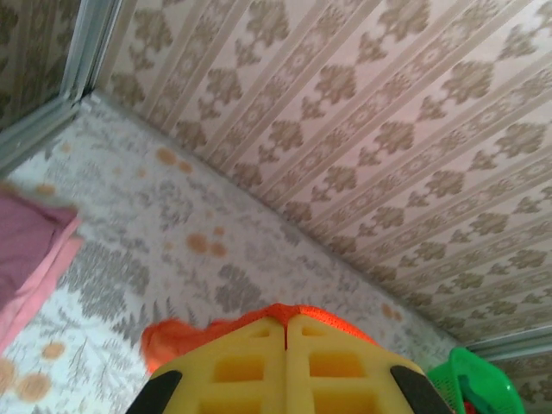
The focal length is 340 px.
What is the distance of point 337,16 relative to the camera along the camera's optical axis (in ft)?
1.57

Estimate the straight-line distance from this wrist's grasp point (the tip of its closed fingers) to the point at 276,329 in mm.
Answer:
13

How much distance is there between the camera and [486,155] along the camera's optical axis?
0.57 metres

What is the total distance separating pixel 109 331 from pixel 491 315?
89.6cm

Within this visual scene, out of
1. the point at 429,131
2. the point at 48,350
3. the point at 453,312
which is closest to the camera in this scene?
the point at 48,350

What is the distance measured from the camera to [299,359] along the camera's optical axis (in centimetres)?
6.8

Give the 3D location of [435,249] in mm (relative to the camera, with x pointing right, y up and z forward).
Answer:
(352, -95, 750)

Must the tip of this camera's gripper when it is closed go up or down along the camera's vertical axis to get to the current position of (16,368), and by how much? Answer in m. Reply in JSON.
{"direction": "down", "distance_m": 0.142}

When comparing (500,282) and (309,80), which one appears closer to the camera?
(309,80)

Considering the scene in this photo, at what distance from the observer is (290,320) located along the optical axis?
0.09 meters

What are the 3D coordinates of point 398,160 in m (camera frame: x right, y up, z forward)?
(0.219, 0.086, 0.617)

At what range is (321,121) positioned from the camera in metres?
0.60

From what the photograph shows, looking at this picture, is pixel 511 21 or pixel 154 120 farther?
pixel 154 120

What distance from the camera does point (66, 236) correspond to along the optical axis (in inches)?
16.60

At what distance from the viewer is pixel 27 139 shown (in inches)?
19.45

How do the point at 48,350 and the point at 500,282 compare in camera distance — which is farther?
the point at 500,282

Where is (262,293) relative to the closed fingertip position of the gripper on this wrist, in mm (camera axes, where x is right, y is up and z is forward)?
(-32, -123, 520)

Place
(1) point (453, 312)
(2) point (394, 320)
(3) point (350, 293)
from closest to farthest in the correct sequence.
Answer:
(3) point (350, 293) → (2) point (394, 320) → (1) point (453, 312)

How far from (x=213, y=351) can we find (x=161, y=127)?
0.67m

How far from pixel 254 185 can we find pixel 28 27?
1.455 ft

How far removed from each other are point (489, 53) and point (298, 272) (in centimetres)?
49.1

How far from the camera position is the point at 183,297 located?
519 mm

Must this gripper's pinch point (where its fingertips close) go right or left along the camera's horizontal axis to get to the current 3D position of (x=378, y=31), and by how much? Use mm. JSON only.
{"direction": "right", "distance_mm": 141}

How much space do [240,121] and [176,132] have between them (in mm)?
143

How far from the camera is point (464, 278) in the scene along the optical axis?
2.601 feet

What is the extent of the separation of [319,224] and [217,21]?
456 millimetres

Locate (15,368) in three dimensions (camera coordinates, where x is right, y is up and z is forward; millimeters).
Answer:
(-288, -176, 363)
